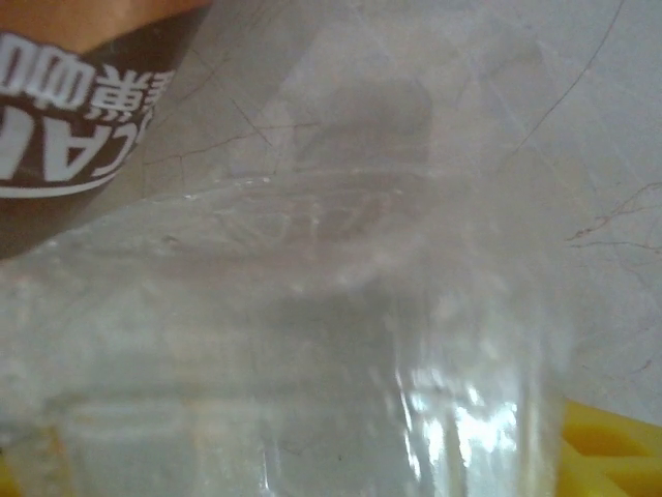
A string stretched from the point at [637, 299] to the point at [363, 108] would measure 7.2 centimeters.
The point at [637, 299] has a depth from the camera of 8.8 centimeters.
In camera coordinates, the point at [603, 360] has a depth of 9.2 centimeters.
